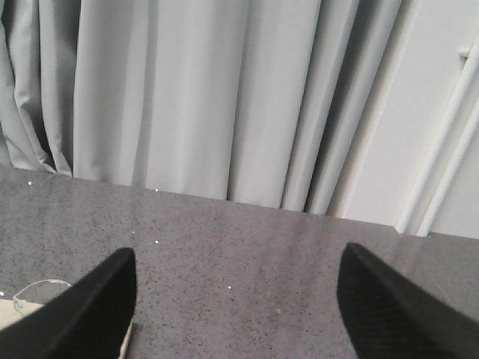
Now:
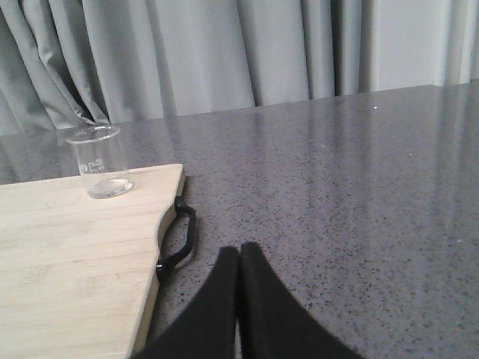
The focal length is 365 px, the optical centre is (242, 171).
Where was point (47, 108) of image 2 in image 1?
[8, 142]
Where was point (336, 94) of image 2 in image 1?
[305, 210]
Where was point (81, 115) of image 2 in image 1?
[44, 162]
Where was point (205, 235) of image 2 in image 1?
out of view
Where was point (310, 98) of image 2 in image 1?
[280, 207]
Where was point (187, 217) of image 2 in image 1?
out of view
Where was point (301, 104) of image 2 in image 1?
[270, 212]
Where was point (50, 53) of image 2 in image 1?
[27, 96]
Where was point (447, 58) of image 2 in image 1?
[413, 210]
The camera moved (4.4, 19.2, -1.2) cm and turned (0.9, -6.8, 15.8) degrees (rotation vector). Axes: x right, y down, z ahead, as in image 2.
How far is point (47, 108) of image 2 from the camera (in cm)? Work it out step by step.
Same point in image 1: (8, 142)
Lens distortion: small
Corrected for the turn = (8, 142) rotated by (-0.9, 6.8, -15.8) degrees = (66, 204)
Parallax in y = 204 - 108 = 96 px
Pixels from centre = 204 - 171 = 33 px
Depth = (focal length * move down - pixels from centre * move ahead) / parallax = (365 * 19.2 - 33 * (-1.2)) / 96 = (7008 - (-39.6)) / 96 = 7047.6 / 96 = 73.4 cm
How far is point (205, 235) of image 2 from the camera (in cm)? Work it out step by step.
Same point in image 1: out of view, so can't triangulate
Depth by eye ~ 30.9 cm
